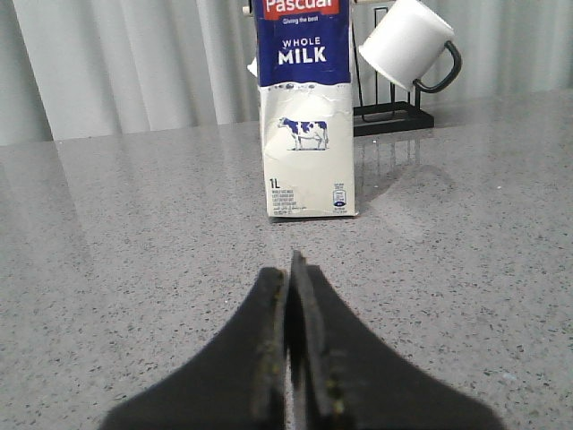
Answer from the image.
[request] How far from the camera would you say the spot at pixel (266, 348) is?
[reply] Approximately 7.5 centimeters.
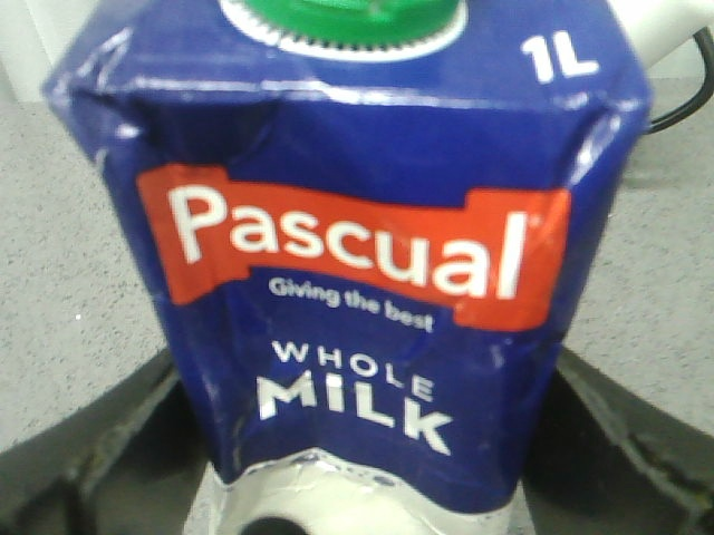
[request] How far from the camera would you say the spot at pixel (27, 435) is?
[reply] Approximately 24.3 centimeters.
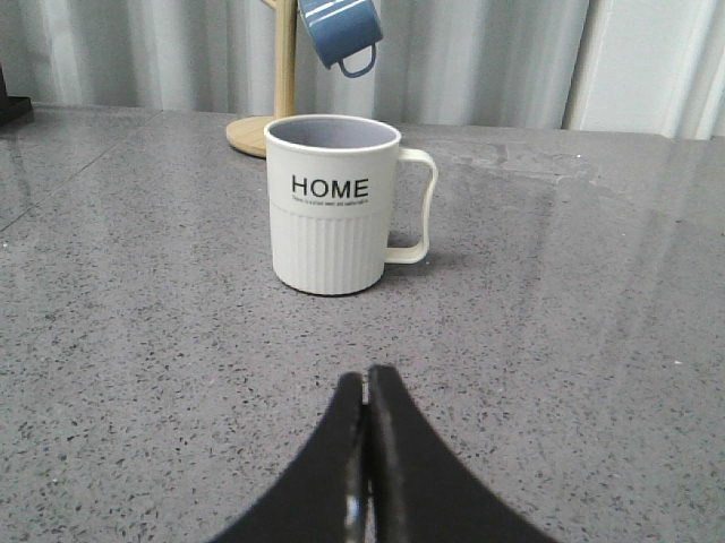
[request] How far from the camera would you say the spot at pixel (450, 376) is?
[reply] Approximately 29.5 centimeters.
